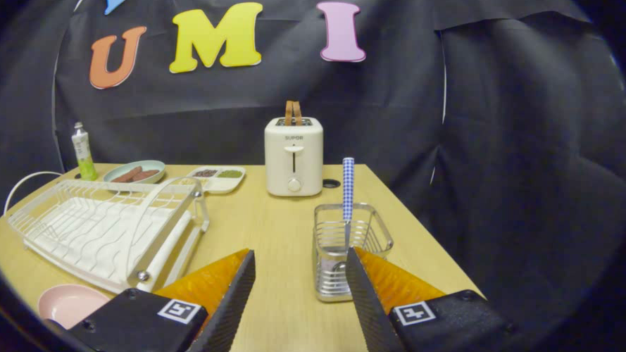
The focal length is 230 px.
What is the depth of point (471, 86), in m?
0.592
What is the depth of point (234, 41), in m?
0.650
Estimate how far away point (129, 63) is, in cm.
59.3
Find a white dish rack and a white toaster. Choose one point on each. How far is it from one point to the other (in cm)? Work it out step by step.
White dish rack: pixel (125, 240), depth ≈ 25.9 cm
White toaster: pixel (294, 141), depth ≈ 43.6 cm
Gap across the image ≈ 33.3 cm
Depth gap = 43.6 − 25.9 = 17.7 cm
Total distance = √(gap across the image² + depth gap²) = √(33.3² + 17.7²) = 37.7 cm
